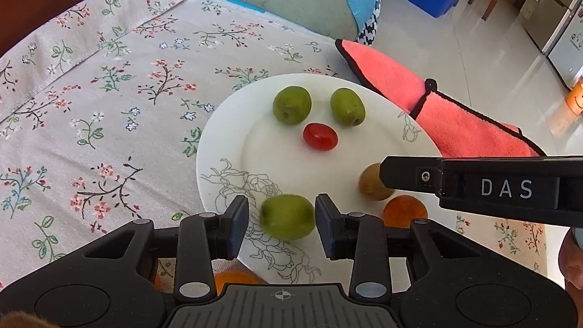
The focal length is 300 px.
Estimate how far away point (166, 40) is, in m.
0.300
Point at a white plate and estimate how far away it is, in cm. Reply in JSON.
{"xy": [275, 170], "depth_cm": 21.7}
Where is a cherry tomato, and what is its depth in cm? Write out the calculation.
Pixel: (320, 136)
Endpoints: (303, 132), (337, 142)
Apparent span = √((337 - 303)² + (142 - 132)²) = 35 px
Physical span ≈ 2.8 cm
Depth = focal length × physical span / apparent span = 300 × 2.8 / 35 = 24.0 cm
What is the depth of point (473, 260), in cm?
6.4
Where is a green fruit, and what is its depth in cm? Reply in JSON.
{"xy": [288, 217], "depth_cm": 15.5}
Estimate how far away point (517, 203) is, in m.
0.076
